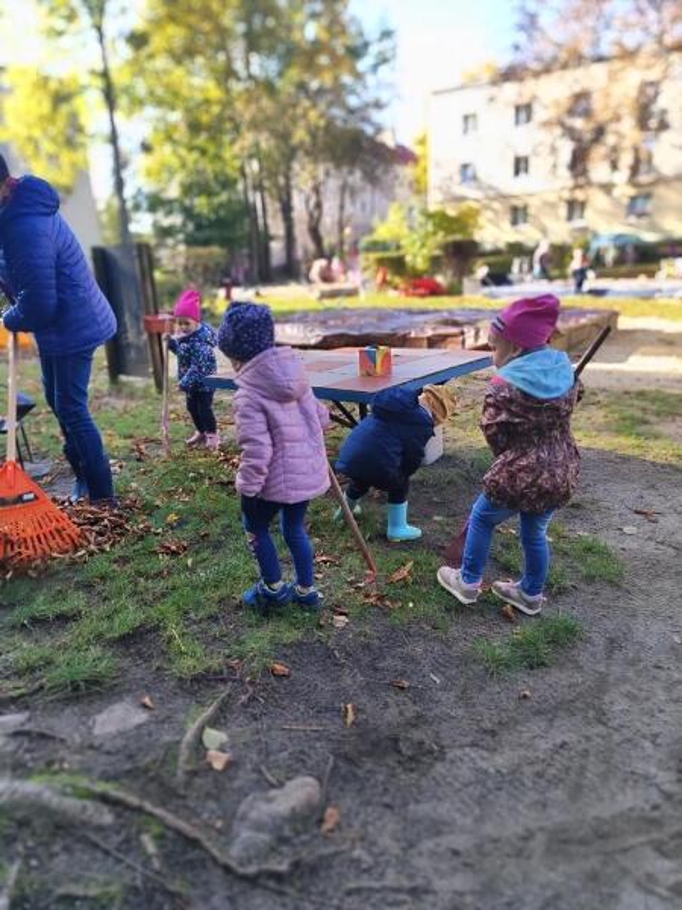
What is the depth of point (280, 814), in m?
2.062
